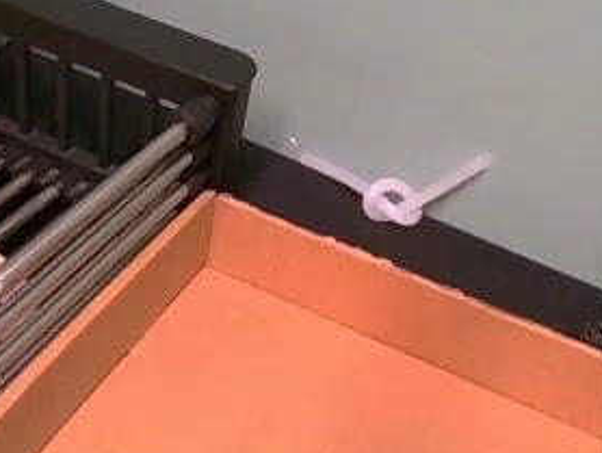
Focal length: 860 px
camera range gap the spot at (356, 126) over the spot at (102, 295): 13.7 centimeters
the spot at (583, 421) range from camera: 34.0 centimeters
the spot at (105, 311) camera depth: 30.1 centimeters
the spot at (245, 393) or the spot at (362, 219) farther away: the spot at (362, 219)
